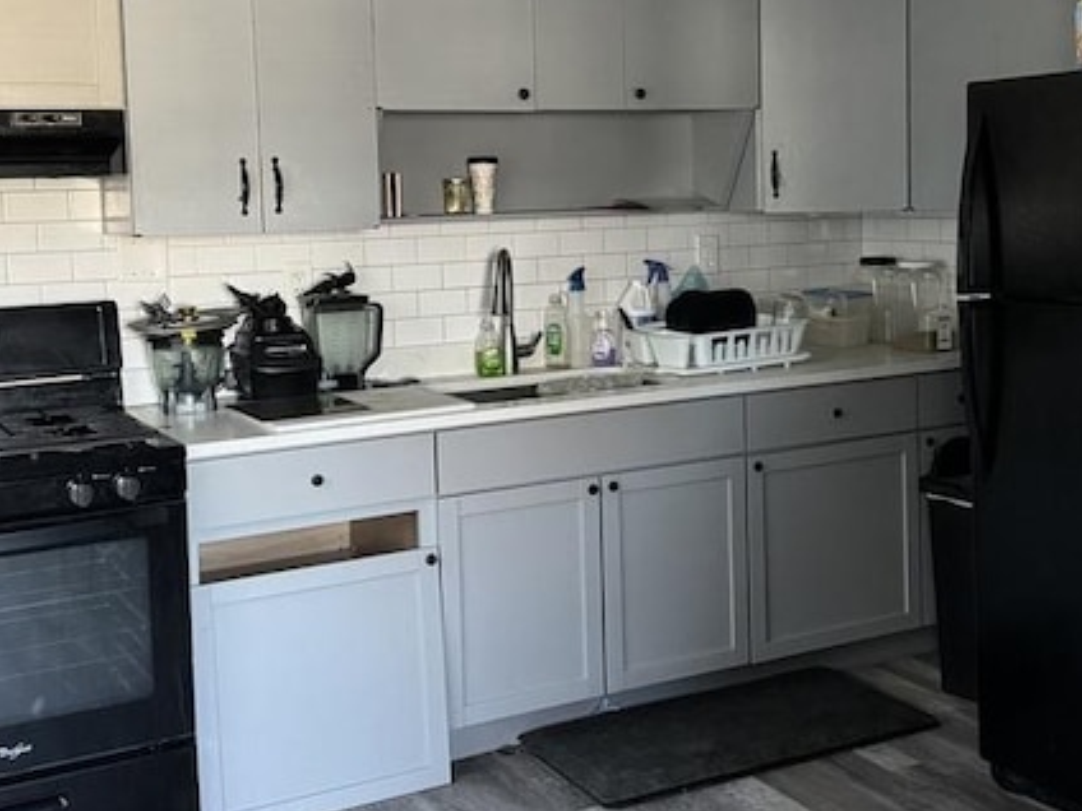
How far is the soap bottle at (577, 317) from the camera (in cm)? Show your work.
Edge pixels: (575, 267), (580, 368)
Actual size ~ 30.3 cm
Apparent size = sqrt((580 - 575)**2 + (368 - 267)**2) = 101 px
Focal length ~ 1520 px
Depth = focal length * actual size / apparent size = 1520 * 30.3 / 101 = 456.0 cm
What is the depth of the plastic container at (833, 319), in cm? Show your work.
Edge pixels: (805, 318), (874, 318)
Actual size ~ 21.8 cm
Apparent size = 874 - 805 = 69 px
Depth = focal length * actual size / apparent size = 1520 * 21.8 / 69 = 480.2 cm
